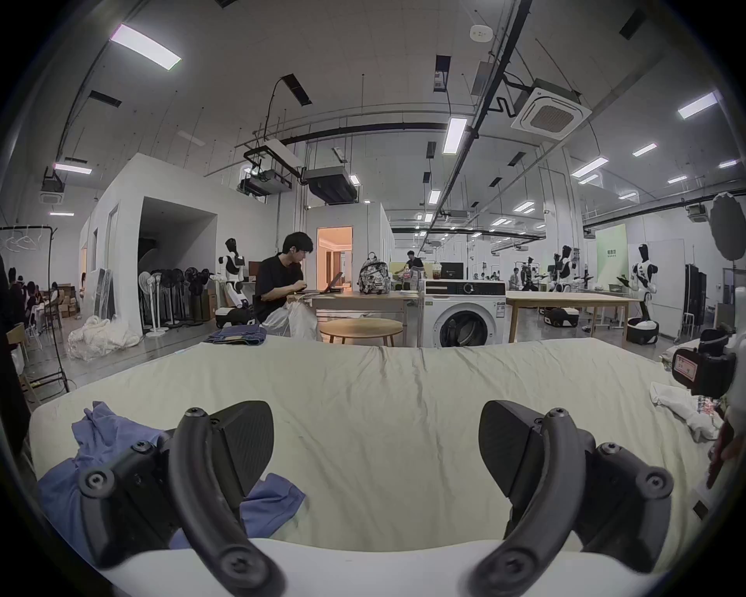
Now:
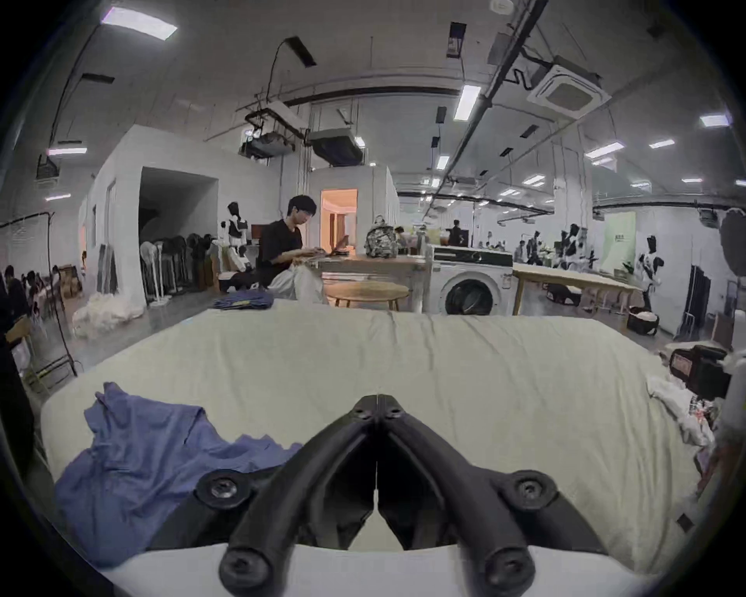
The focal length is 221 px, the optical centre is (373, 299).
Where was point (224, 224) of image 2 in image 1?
[222, 260]
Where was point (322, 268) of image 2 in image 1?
[316, 305]
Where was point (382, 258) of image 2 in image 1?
[375, 294]
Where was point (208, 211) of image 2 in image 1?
[206, 246]
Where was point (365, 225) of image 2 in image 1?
[360, 262]
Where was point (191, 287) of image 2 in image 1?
[188, 321]
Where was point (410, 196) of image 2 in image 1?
[404, 232]
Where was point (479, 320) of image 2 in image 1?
[472, 351]
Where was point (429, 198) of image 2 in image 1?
[423, 233]
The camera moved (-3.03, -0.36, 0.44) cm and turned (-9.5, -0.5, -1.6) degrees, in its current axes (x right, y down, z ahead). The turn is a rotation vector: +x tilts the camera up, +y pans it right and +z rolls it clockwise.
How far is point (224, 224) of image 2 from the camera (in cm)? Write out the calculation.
Same point in image 1: (222, 260)
Lens distortion: too large to triangulate
Depth ≈ 292.1 cm
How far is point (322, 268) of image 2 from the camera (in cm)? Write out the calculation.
Same point in image 1: (316, 305)
Lens distortion: small
Without the rotation = (316, 305) rotated by (9.5, 0.5, 1.6) degrees = (318, 267)
Parallax in x = 318 - 322 = -4 px, too small to triangulate
Depth ≈ 162.6 cm
